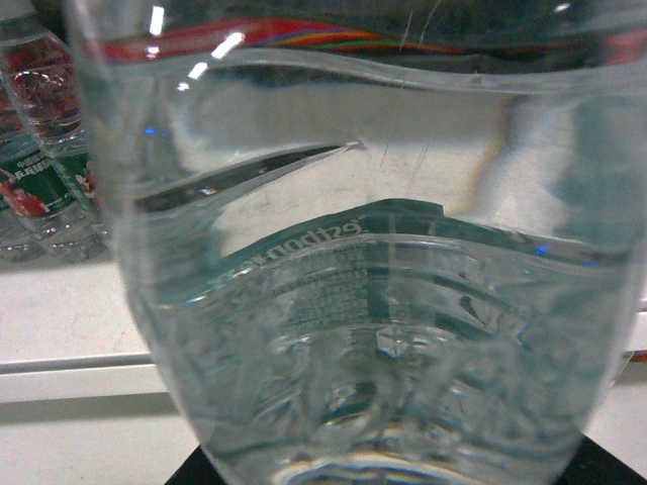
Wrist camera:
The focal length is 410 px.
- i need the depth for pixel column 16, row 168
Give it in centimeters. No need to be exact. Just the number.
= 32
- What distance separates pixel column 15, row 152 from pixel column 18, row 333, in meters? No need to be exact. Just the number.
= 0.15
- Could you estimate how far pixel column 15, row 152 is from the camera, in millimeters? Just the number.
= 312
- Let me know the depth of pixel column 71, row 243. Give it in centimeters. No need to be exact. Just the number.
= 38
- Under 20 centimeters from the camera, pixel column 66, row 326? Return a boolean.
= False
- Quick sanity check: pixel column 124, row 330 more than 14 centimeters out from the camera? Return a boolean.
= True
